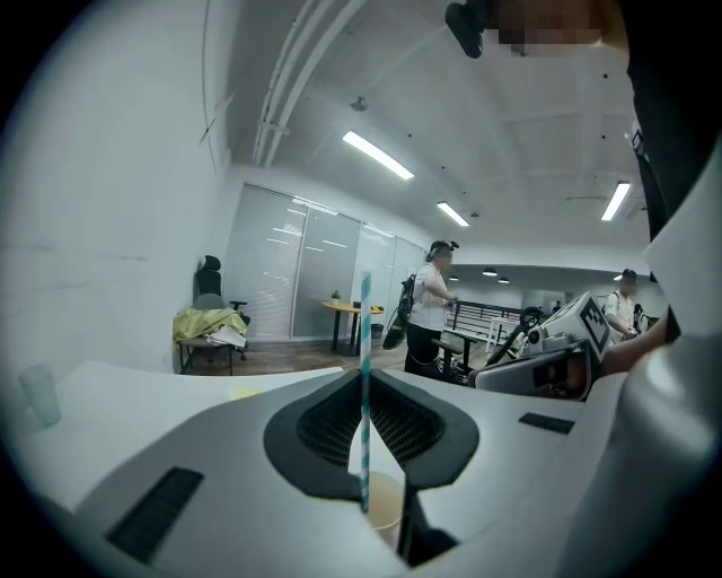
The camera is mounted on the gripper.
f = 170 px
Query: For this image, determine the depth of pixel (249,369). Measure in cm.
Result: 149.3cm
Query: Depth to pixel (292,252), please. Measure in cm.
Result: 243.0cm
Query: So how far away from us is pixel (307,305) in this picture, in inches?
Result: 102.7in
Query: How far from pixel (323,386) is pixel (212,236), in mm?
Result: 2641mm
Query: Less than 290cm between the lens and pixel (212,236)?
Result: yes
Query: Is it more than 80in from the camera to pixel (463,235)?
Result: yes
